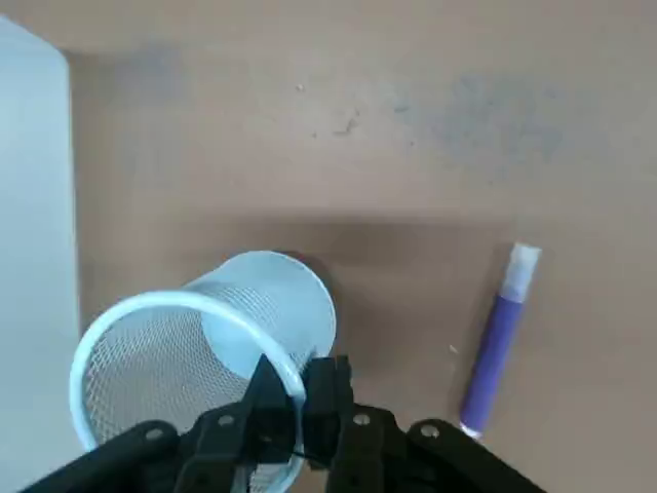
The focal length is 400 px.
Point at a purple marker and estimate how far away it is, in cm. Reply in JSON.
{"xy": [497, 343], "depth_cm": 25.2}
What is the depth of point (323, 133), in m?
0.239
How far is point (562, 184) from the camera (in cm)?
24.1
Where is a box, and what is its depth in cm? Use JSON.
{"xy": [37, 206], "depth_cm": 25.0}
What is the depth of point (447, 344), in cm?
26.3
